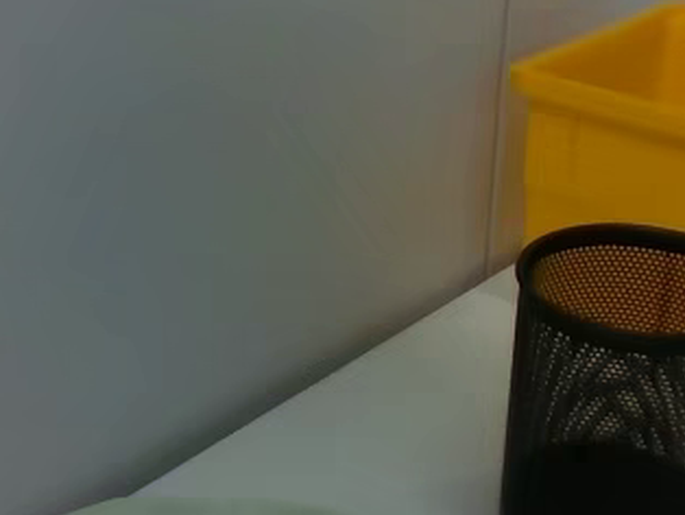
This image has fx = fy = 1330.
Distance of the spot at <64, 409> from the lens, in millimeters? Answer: 481
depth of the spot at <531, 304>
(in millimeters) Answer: 455
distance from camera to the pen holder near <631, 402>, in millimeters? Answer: 446
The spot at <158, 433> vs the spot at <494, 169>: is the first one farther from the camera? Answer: no
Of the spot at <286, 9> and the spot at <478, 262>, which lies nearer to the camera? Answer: spot at <286, 9>
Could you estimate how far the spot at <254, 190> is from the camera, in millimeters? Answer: 525
